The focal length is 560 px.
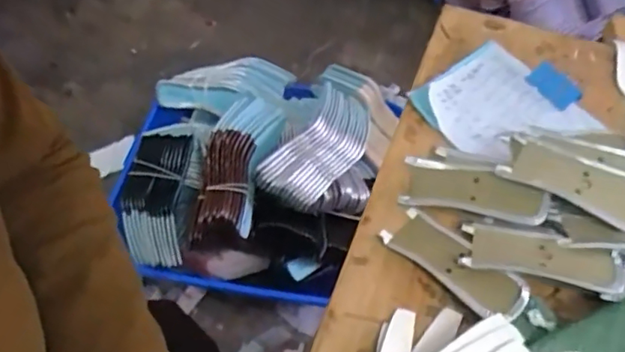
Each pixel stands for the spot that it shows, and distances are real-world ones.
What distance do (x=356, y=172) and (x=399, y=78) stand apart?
59.5cm

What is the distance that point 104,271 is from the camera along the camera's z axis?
318mm

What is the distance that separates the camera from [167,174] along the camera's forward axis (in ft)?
3.328

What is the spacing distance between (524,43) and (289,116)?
522 millimetres

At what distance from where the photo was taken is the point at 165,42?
66.14 inches

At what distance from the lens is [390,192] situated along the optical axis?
48.8 cm

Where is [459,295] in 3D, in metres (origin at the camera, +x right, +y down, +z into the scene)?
(0.112, 0.092, 0.427)

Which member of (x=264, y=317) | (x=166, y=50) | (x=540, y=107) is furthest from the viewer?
(x=166, y=50)

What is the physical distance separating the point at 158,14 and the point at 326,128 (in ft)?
3.218

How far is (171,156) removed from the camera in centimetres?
103.2

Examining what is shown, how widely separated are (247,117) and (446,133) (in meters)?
0.558

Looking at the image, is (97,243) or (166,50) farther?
(166,50)

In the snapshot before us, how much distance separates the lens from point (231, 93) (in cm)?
114.4

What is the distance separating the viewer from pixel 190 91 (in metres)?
1.146

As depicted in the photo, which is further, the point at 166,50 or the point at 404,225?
the point at 166,50

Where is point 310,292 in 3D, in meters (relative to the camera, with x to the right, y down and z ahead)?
(-0.003, 0.209, 0.999)

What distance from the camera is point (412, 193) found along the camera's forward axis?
48.3 cm

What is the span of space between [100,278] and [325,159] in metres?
0.664

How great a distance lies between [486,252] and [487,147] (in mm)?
127

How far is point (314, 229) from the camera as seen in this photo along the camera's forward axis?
0.984 meters

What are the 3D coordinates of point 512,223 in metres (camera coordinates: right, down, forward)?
(0.163, 0.039, 0.452)

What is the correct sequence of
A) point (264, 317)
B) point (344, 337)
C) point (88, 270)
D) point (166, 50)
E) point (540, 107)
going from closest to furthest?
point (88, 270) → point (344, 337) → point (540, 107) → point (264, 317) → point (166, 50)

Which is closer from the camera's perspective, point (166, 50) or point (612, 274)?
point (612, 274)
